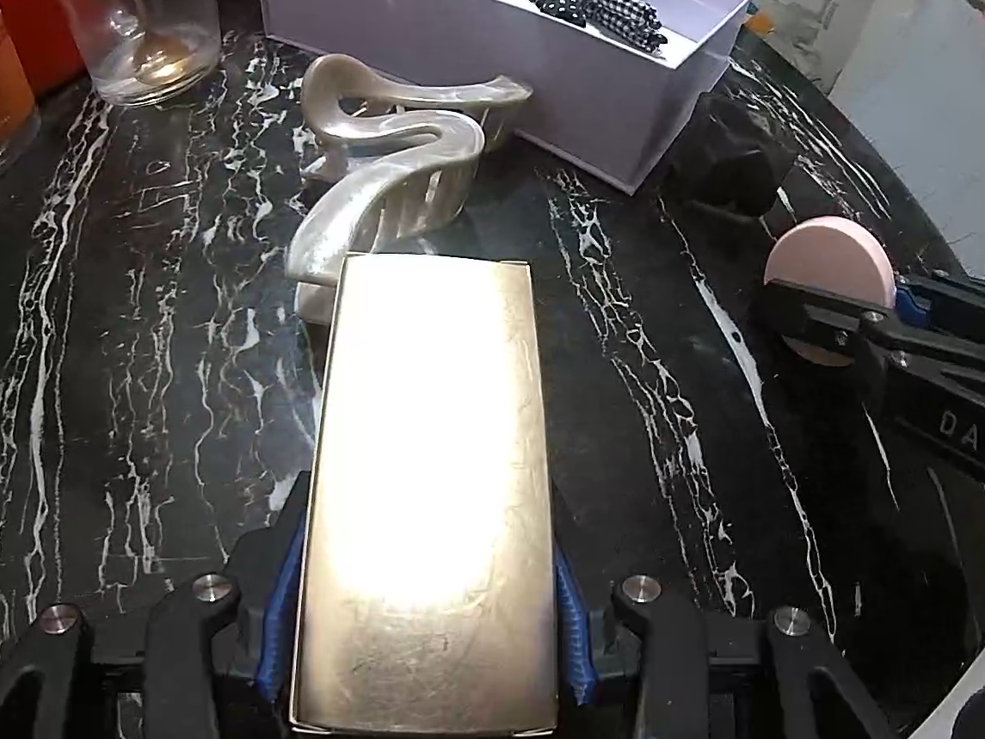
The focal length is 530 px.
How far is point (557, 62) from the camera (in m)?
0.17
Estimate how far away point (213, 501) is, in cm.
12.5
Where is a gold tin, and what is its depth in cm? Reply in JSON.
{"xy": [427, 492], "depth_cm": 9.2}
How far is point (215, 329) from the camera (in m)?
0.15
